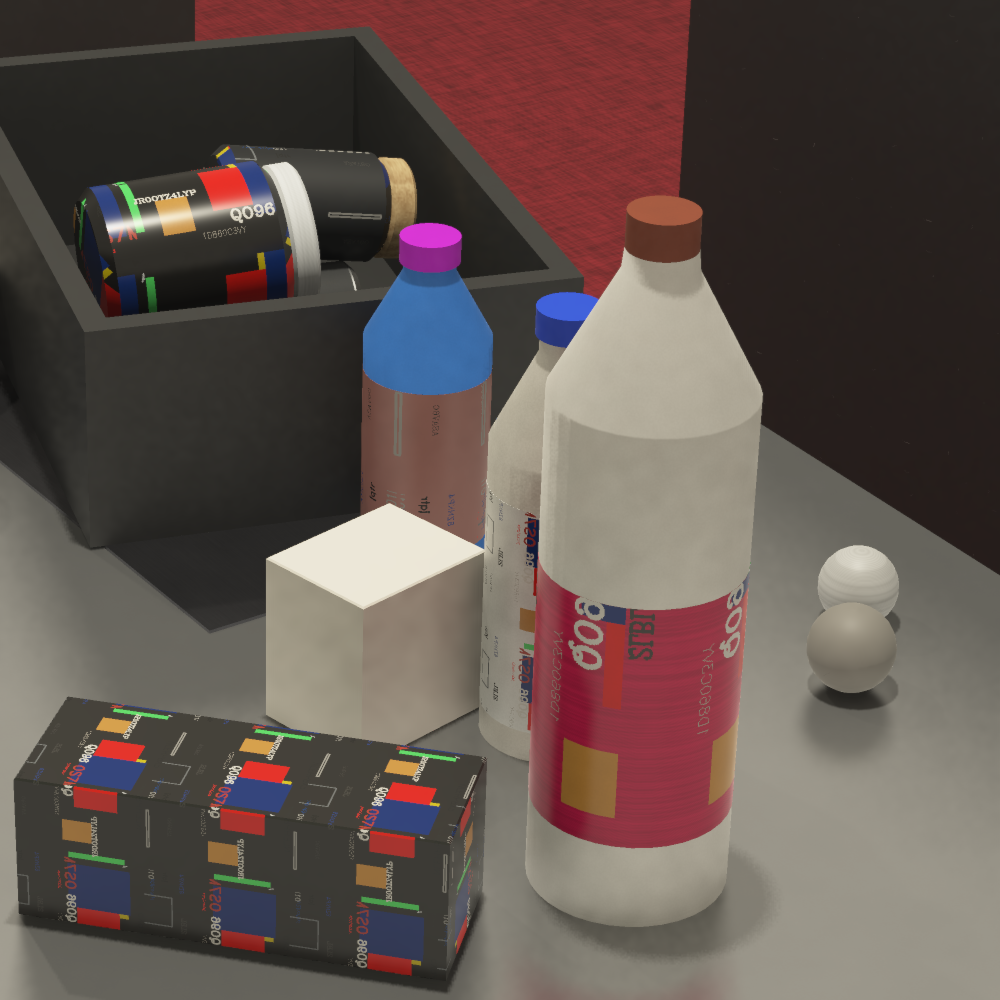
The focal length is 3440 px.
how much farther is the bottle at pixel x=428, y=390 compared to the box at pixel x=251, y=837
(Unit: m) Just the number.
0.26
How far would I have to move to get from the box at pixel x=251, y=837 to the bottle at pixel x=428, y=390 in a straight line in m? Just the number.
0.33
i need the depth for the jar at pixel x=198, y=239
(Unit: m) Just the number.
1.78
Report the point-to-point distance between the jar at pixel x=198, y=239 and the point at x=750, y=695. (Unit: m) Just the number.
0.39
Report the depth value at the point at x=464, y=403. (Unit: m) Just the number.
1.67
